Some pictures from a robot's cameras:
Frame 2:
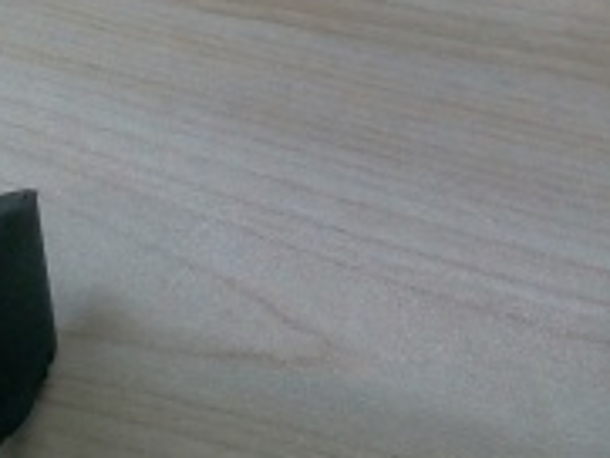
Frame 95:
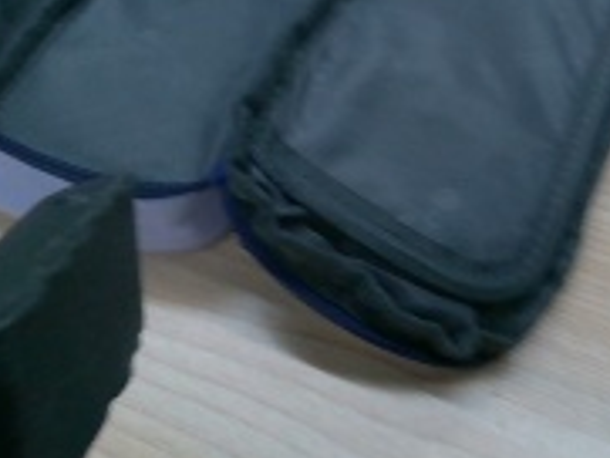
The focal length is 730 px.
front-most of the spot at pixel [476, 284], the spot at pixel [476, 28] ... spot at pixel [476, 284]
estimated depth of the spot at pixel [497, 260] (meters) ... 0.19
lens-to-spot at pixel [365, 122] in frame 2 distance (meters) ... 0.11
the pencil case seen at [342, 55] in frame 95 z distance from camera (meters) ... 0.21
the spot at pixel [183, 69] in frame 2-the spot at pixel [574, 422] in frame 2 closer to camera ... spot at pixel [574, 422] in frame 2
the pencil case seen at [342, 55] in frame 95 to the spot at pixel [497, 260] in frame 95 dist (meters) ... 0.07
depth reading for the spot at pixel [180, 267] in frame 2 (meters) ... 0.11
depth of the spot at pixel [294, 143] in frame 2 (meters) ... 0.11
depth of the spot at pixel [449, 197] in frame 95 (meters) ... 0.20
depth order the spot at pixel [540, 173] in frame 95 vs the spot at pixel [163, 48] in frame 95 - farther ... spot at pixel [163, 48] in frame 95
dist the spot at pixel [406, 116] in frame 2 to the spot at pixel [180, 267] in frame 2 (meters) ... 0.04
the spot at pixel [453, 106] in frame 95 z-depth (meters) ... 0.21
